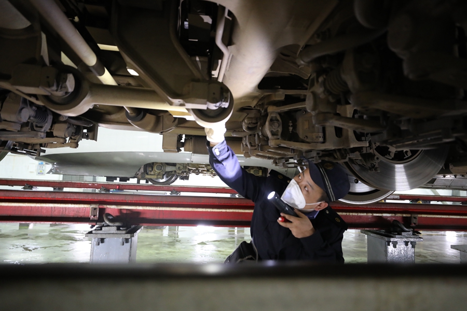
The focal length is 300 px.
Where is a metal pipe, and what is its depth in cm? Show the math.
Location: (128, 98)
Opposite edges: (90, 93), (185, 109)
Size in pixels = sqrt((185 - 90)^2 + (109 - 93)^2) = 96 px
True size: about 40.0 cm
Distance from the camera = focal length * true size / size in pixels = 300 * 40.0 / 96 = 125.0 cm
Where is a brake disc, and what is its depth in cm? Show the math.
Location: (402, 170)
Opposite edges: (358, 178), (444, 161)
Size in pixels = sqrt((444 - 358)^2 + (178 - 161)^2) = 88 px
True size: about 55.7 cm
Distance from the camera = focal length * true size / size in pixels = 300 * 55.7 / 88 = 189.9 cm
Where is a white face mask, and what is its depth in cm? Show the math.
Location: (295, 196)
Opposite edges: (285, 188), (305, 206)
Size in pixels = sqrt((305 - 285)^2 + (206 - 188)^2) = 27 px
True size: about 12.6 cm
Distance from the camera = focal length * true size / size in pixels = 300 * 12.6 / 27 = 140.0 cm
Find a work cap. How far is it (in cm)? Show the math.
Location: (330, 179)
Opposite edges: (306, 159), (346, 194)
Size in pixels = sqrt((346 - 306)^2 + (194 - 159)^2) = 53 px
True size: about 23.6 cm
Distance from the camera = focal length * true size / size in pixels = 300 * 23.6 / 53 = 133.6 cm
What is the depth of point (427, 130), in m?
0.863
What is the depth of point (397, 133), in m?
0.978
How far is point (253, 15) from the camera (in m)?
0.971
